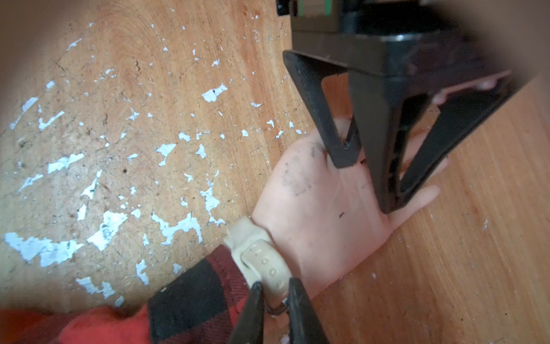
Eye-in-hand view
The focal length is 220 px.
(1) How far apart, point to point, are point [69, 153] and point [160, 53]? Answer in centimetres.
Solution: 9.0
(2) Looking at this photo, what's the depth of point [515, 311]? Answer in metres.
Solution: 0.198
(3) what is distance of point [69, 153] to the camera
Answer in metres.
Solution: 0.141
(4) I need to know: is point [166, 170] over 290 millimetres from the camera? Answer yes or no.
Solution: No
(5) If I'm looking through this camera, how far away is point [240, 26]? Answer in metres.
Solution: 0.185
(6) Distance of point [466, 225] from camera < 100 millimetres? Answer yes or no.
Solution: No
